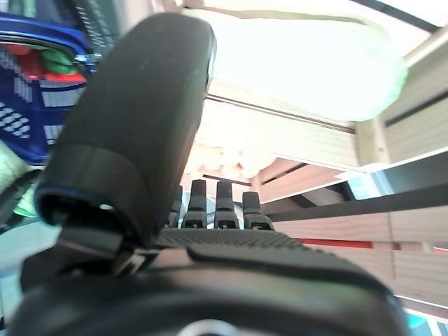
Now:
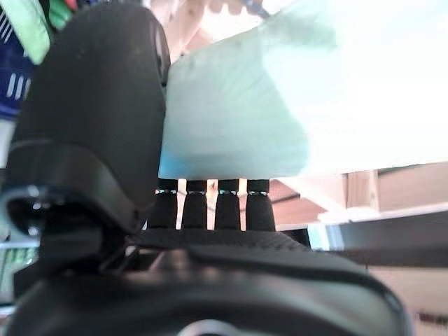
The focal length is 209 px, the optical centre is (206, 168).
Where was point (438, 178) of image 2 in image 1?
[437, 122]
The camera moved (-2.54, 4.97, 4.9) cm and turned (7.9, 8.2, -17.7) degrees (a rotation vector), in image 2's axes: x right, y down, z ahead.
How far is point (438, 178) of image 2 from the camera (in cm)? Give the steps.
Match in image 1: (437, 122)
Lens distortion: small
Without the rotation = (437, 122) rotated by (-7.9, -8.2, 17.7) degrees = (378, 214)
Shift in x = 378 - 438 = -60 px
Pixels from centre = 378 - 206 = 172 px
Depth = (focal length * move right - pixels from centre * move ahead) / shift = (209 * (-2.54) - 172 * 4.9) / (-60) = (-530.86 - 842.8) / (-60) = -1373.66 / (-60) = 22.9 cm
